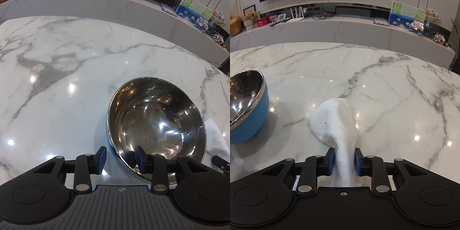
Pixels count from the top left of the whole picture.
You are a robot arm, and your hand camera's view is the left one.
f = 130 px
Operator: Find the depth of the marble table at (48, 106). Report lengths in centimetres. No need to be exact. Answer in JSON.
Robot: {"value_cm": 19}
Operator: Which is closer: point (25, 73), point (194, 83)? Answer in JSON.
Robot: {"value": "point (25, 73)"}
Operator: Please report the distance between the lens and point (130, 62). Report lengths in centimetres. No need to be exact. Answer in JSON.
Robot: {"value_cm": 27}
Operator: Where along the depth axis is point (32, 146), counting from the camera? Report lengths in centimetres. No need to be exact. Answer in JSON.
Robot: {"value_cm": 16}
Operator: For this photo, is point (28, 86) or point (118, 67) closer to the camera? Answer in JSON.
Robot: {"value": "point (28, 86)"}
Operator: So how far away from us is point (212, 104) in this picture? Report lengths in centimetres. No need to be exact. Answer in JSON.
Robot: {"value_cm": 28}
